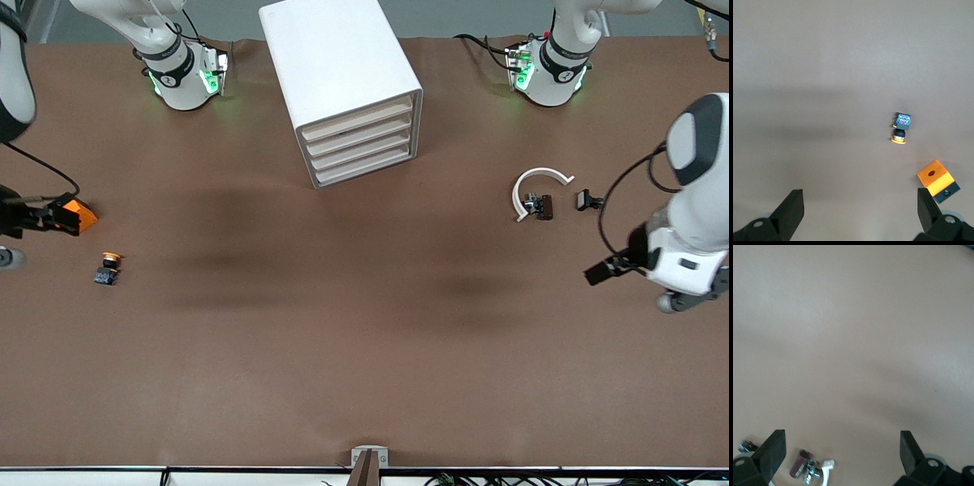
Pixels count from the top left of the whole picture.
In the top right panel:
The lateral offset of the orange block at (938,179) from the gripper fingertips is 17.9 centimetres right.
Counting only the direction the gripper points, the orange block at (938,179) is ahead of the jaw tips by 31.1 centimetres.
